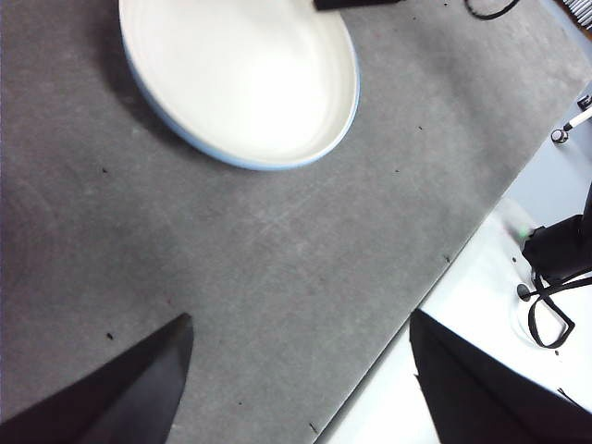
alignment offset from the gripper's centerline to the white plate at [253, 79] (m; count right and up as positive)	-0.048, 0.059
